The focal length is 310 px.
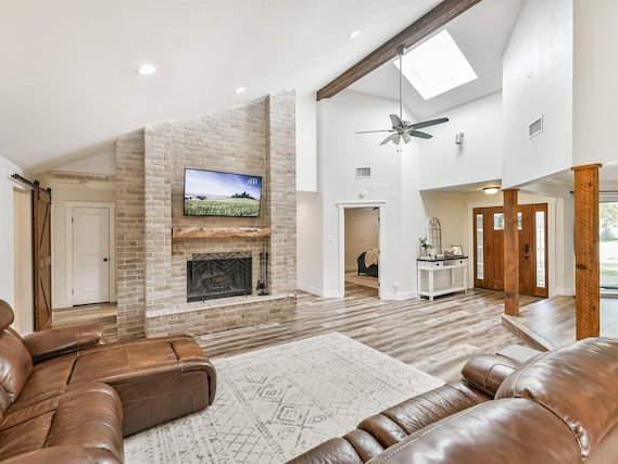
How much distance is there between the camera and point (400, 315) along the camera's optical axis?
501 centimetres

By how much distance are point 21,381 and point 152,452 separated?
0.94 m

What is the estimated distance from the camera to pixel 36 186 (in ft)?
13.5

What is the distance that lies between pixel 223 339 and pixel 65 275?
3.88 m

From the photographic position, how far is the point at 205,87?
345 cm

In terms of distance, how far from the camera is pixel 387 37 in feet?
14.7

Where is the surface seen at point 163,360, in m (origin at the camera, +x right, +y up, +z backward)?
(-1.08, -0.96, -2.33)

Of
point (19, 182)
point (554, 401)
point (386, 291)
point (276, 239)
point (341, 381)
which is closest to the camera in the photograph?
point (554, 401)

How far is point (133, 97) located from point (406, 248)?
17.2 ft

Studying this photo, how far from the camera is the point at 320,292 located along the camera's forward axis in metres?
6.50

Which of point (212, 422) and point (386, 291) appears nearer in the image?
point (212, 422)

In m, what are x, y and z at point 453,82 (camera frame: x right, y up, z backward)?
(2.68, 2.77, -5.53)

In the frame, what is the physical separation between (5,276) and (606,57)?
6.03 meters

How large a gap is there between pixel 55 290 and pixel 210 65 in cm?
540

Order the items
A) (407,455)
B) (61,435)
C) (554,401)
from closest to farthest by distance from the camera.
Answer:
(407,455) → (554,401) → (61,435)

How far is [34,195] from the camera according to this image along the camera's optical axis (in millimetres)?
4198

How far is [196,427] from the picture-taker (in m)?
2.24

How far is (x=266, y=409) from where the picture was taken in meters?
2.44

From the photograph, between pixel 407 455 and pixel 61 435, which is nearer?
pixel 407 455

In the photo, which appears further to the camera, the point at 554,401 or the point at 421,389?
the point at 421,389

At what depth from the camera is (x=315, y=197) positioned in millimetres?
6647

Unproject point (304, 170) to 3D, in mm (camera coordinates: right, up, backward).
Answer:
(-75, 1283, -6328)

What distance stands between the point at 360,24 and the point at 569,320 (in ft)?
15.9
